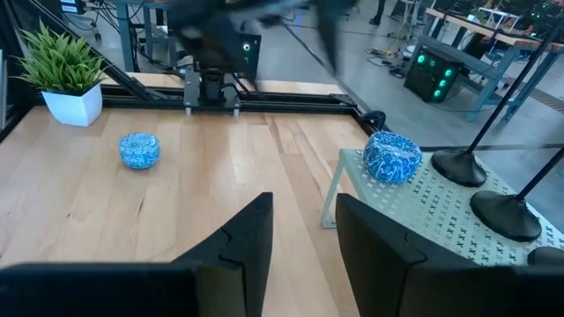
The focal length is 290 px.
Please tell me the depth of the blue patterned tin seen at <394, 157> as seen from the camera.
(a) 7.1 cm
(b) 30.7 cm
(c) 14.8 cm
b
Please tell me the depth of pixel <387, 111> as seen from the camera.
(a) 585.8 cm
(b) 287.9 cm
(c) 1191.7 cm
(d) 2424.3 cm
b
Please tell me the depth of pixel <314, 197> as seen from the camera.
(a) 89.9 cm
(b) 49.0 cm
b
Please tell me the depth of pixel <25, 151> as seen from the camera.
(a) 46.3 cm
(b) 16.2 cm
(c) 27.3 cm
a
Please tell me the depth of pixel <37, 16> as seen from the camera.
(a) 21.3 cm
(b) 14.3 cm
(c) 31.8 cm
(d) 47.5 cm
d
Please tell me the depth of pixel <513, 158> as seen from the camera.
(a) 119.2 cm
(b) 1125.3 cm
(c) 252.0 cm
(d) 532.5 cm
c
